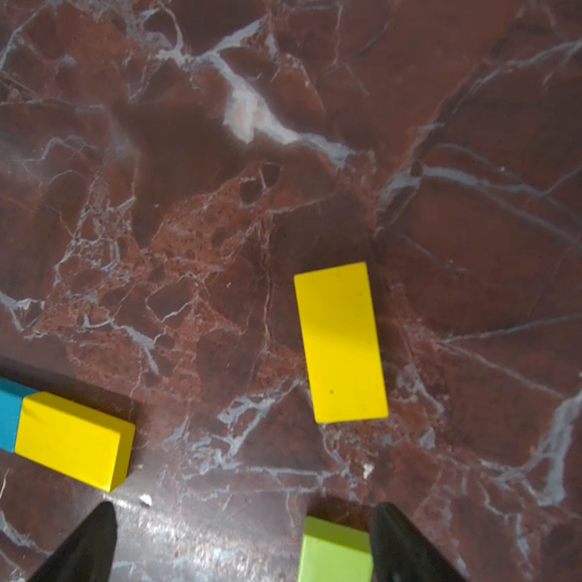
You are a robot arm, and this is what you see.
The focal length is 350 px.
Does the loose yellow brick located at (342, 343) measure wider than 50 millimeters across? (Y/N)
N.
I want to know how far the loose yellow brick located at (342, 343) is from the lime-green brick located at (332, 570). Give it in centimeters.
My estimate is 9.1 centimeters.
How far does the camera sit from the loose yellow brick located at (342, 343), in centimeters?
14.8 centimeters, roughly.
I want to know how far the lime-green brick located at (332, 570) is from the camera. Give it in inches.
About 5.9 inches from the camera.
